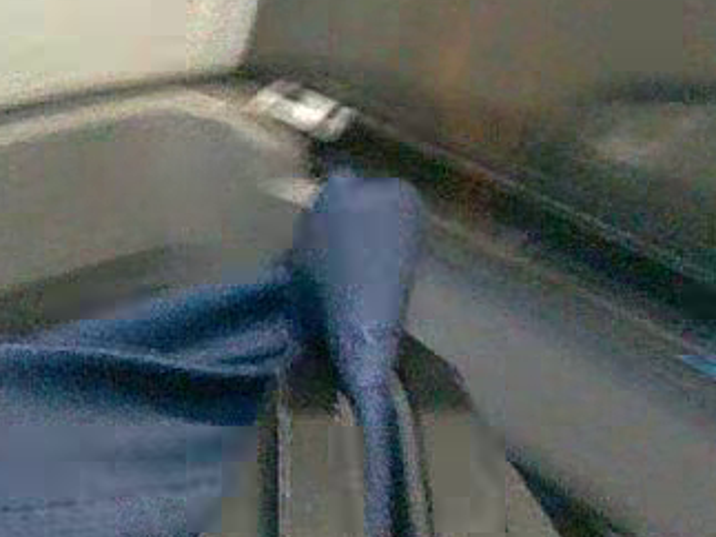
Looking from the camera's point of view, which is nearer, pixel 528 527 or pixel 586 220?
pixel 528 527

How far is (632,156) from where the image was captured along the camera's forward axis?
0.33m

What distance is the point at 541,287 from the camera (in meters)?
0.33

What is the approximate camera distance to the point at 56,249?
1.129 feet

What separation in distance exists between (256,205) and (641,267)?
0.498ft

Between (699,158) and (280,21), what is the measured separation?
18.8cm

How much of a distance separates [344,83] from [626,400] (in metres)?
0.17

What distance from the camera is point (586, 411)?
1.111 ft

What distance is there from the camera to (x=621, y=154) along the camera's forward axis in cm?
33.6

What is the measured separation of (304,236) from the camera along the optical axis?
0.335 feet

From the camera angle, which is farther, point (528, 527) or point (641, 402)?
point (641, 402)

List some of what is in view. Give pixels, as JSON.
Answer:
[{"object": "navy garment", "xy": [105, 384]}]

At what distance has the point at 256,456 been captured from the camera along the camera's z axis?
8.0 centimetres

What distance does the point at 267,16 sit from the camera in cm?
40.7

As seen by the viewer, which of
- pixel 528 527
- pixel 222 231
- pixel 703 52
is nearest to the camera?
pixel 528 527

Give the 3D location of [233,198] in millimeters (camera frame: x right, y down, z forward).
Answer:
(-53, -30, 378)

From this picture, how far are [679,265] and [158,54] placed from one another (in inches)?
15.30

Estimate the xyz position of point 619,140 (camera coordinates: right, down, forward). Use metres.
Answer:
(0.093, -0.046, 0.336)
